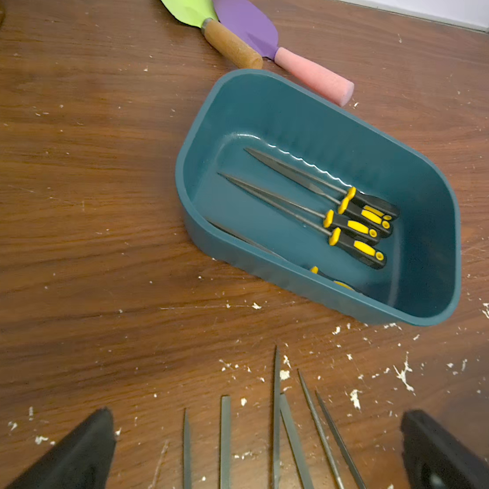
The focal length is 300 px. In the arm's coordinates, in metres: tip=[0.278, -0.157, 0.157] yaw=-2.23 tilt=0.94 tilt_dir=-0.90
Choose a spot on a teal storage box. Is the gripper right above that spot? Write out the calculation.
Teal storage box: at (260, 113)
Going straight down, the gripper lands at: (194, 403)
Gap right in the picture ~ 0.037 m
Gap up in the picture ~ 0.233 m
Picture right, in the arm's axes = (cos(yaw), sin(yaw)) = (cos(-2.23), sin(-2.23)) = (-0.612, -0.790)
Picture up, in the arm's axes = (-sin(yaw), cos(yaw)) = (0.790, -0.612)
Move = gap right * picture right + gap up * picture up = 0.037 * (-0.612, -0.790) + 0.233 * (0.790, -0.612) = (0.161, -0.172) m
New position = tip + move = (0.278, -0.157) + (0.161, -0.172) = (0.439, -0.329) m
Distance to move = sqrt(0.161**2 + (-0.172)**2) = 0.236 m
Lined up (within 0.02 m)? 0.236 >= 0.02, so no
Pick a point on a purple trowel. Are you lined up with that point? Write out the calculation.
Purple trowel: at (243, 18)
Going straight down, the gripper lands at: (194, 403)
Gap right in the picture ~ 0.024 m
Gap up in the picture ~ 0.407 m
Picture right, in the arm's axes = (cos(yaw), sin(yaw)) = (cos(-2.23), sin(-2.23)) = (-0.612, -0.790)
Picture up, in the arm's axes = (-sin(yaw), cos(yaw)) = (0.790, -0.612)
Move = gap right * picture right + gap up * picture up = 0.024 * (-0.612, -0.790) + 0.407 * (0.790, -0.612) = (0.307, -0.268) m
New position = tip + move = (0.278, -0.157) + (0.307, -0.268) = (0.585, -0.425) m
Distance to move = sqrt(0.307**2 + (-0.268)**2) = 0.408 m
Lined up (within 0.02 m)? 0.408 >= 0.02, so no
